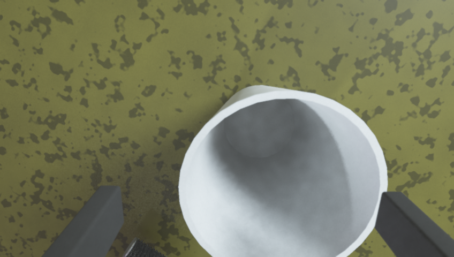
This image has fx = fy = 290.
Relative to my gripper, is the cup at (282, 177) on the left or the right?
To line up with the cup at (282, 177), the gripper must shift right.

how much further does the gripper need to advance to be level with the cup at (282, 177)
The cup at (282, 177) lies ahead of the gripper tips, along the gripper axis, by 3.4 in.

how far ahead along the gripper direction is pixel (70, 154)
The approach-axis offset between the TCP and pixel (70, 154) is 5.0 in.

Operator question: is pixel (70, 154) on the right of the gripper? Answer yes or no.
No.

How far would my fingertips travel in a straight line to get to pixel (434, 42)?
Distance from the fingertips to pixel (434, 42): 7.8 in.

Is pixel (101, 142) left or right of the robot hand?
To center on pixel (101, 142), the arm must translate left.

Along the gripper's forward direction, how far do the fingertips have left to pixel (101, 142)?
Along the gripper's pointing direction, pixel (101, 142) lies ahead of the fingertips by 5.0 in.

